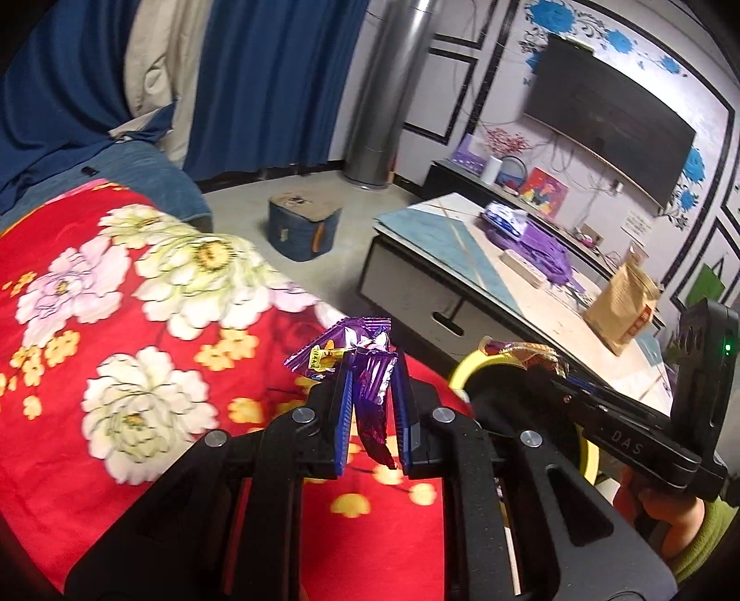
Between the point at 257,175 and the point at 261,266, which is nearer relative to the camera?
the point at 261,266

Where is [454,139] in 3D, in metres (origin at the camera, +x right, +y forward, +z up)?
(0.680, 1.978, 1.248)

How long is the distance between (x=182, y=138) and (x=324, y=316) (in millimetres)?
1627

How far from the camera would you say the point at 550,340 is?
59.9 centimetres

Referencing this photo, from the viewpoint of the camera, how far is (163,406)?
0.149m

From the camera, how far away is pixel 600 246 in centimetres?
155.9

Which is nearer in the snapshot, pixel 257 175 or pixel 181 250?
pixel 181 250

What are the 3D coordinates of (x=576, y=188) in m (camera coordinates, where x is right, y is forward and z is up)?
(1.473, 1.539, 0.755)

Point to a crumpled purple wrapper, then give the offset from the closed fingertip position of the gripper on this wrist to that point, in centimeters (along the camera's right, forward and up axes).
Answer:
(365,365), offset (-0.1, -2.1, 0.7)

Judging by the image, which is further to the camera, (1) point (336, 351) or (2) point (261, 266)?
(2) point (261, 266)

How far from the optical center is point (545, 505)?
0.126 ft

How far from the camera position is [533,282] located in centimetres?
77.0

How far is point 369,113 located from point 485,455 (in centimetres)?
231.0

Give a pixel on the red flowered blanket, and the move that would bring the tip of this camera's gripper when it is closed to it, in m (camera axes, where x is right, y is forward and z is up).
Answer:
(138, 323), offset (-0.194, 0.050, 0.010)

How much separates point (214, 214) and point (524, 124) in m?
2.150

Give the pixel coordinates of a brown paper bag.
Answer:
(619, 305)

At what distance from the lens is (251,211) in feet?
4.925

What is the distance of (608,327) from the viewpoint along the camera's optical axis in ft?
2.080

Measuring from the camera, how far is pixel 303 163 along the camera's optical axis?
1.975m

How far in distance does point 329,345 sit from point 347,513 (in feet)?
0.346
